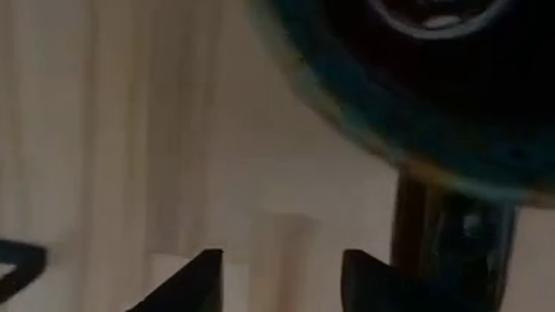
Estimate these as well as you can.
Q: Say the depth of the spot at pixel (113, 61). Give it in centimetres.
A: 18.4 centimetres from the camera.
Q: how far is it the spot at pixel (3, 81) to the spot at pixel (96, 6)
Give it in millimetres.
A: Straight line: 49 millimetres.
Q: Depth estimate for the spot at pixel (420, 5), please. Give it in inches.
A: Somewhere near 6.4 inches.
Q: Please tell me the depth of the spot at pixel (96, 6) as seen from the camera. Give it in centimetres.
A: It's 18.0 centimetres away.
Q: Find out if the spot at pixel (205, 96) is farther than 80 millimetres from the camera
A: yes
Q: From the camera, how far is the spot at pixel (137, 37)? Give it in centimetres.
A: About 18.1 centimetres from the camera.
